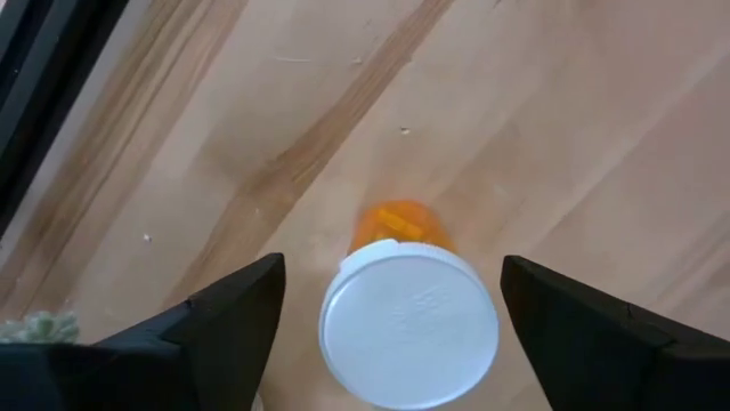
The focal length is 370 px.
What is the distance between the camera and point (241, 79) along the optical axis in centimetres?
13.5

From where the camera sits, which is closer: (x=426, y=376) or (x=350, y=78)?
(x=426, y=376)

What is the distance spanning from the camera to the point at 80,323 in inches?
6.54

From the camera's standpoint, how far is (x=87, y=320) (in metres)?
0.17

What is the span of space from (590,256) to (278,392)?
149 mm

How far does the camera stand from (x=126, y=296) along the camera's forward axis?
0.16m

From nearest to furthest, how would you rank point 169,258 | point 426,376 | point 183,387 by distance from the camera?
point 183,387 < point 426,376 < point 169,258

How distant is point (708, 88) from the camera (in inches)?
5.11

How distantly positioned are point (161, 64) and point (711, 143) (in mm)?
205

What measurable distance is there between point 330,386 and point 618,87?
0.17m

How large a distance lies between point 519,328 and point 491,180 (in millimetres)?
63

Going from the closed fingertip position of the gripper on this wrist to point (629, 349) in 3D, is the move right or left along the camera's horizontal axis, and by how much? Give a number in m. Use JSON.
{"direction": "right", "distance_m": 0.034}

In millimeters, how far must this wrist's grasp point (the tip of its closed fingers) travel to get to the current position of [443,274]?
27

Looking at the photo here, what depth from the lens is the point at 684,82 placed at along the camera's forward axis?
0.425 feet

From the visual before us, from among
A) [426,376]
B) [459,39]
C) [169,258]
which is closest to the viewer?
[426,376]

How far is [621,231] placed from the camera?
14.4cm

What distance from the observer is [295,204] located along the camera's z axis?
5.80 inches

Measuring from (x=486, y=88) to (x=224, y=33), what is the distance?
9.6 centimetres

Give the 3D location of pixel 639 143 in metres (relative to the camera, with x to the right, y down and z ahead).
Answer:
(0.101, -0.024, 0.136)

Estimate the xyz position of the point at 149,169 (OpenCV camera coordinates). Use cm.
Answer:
(-8.6, -1.5, 14.6)

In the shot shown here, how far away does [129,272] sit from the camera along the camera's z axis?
0.16 meters

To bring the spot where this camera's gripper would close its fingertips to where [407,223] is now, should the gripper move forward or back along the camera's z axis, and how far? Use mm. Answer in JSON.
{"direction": "forward", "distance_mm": 29}

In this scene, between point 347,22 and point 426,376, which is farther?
point 347,22

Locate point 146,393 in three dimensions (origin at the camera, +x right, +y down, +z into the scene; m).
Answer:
(-0.028, 0.024, 0.047)

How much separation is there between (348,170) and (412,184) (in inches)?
0.99

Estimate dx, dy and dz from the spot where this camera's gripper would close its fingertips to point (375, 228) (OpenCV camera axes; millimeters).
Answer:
(-7, -11, 30)

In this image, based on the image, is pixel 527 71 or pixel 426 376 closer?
pixel 426 376
